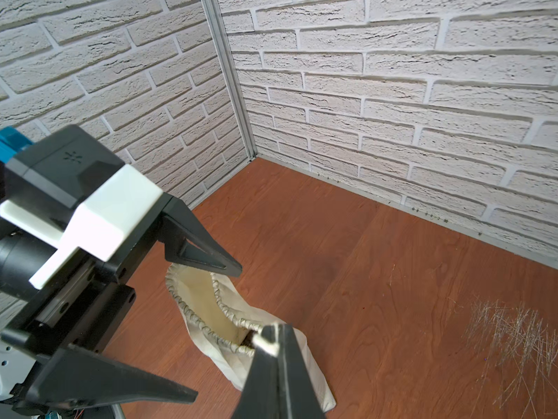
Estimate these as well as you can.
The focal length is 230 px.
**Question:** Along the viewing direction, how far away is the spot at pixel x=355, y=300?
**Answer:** Around 49.8 centimeters.

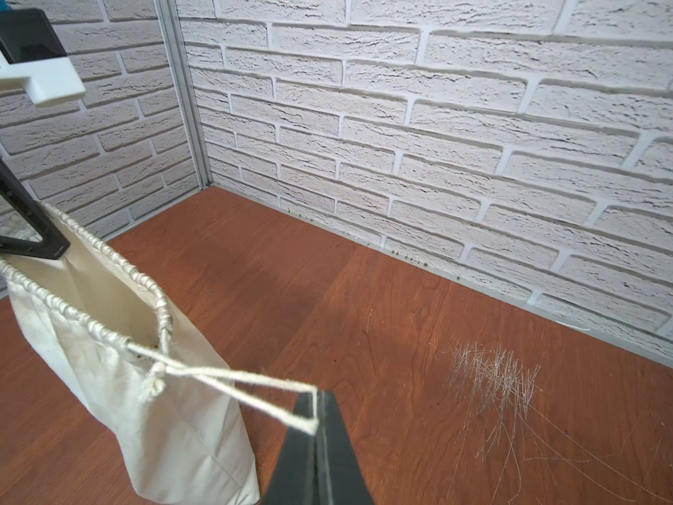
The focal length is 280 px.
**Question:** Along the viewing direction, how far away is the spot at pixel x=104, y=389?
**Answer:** Around 16.8 centimeters.

